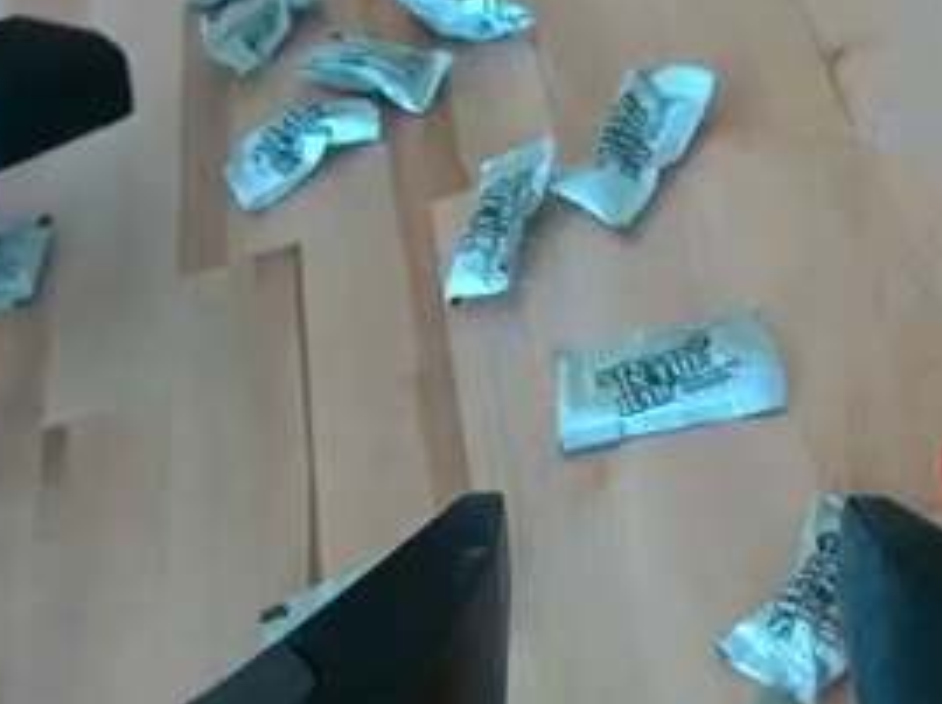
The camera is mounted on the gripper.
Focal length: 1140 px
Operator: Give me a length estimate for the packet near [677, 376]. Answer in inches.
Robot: Probably 2.4 in.
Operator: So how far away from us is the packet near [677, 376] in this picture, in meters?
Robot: Somewhere near 0.301 m.
